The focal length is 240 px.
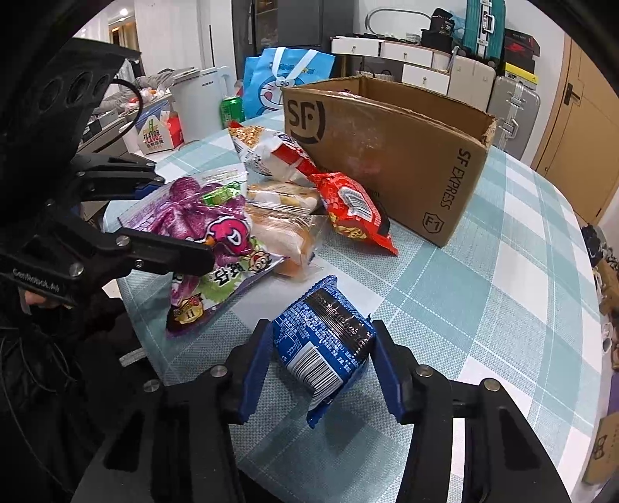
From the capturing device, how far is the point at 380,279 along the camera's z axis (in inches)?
7.33

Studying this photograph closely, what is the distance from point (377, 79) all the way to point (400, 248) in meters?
0.27

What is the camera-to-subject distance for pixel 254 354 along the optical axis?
8.7 cm

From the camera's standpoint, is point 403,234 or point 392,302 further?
point 403,234

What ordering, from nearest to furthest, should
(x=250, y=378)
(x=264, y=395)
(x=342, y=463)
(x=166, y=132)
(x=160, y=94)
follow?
(x=250, y=378)
(x=342, y=463)
(x=264, y=395)
(x=166, y=132)
(x=160, y=94)

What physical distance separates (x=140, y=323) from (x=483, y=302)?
29.5 centimetres

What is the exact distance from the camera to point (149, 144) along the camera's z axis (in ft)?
1.91

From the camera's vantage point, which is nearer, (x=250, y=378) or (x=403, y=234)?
(x=250, y=378)

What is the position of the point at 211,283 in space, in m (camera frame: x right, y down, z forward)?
(-0.071, 0.010, 0.142)

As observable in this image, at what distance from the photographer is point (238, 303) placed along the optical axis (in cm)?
17.1

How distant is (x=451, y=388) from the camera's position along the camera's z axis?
6.4cm

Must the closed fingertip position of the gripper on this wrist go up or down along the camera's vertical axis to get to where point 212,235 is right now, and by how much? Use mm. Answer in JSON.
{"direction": "up", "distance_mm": 56}

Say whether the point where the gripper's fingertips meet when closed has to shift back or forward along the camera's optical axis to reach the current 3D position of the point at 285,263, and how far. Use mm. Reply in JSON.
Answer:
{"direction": "forward", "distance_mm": 35}

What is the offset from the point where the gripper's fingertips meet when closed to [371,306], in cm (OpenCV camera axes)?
(3.6, -0.8, 4.2)

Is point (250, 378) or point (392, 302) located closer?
point (250, 378)

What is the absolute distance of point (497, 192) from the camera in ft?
0.94

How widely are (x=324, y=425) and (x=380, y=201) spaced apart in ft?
0.66

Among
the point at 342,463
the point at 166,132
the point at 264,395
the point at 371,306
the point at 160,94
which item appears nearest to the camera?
the point at 342,463

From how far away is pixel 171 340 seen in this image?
14.9cm

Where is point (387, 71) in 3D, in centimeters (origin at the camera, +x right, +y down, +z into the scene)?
(62.2, -185.3, 160.0)

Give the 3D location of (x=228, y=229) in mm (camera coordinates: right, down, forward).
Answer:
(-57, -24, 138)

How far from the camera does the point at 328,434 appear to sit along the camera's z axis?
116mm

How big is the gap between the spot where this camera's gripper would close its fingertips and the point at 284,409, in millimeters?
55

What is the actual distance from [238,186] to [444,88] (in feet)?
6.66

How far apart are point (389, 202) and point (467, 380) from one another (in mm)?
171

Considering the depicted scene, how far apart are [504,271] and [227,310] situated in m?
0.26

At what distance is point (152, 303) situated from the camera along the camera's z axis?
16.6 centimetres
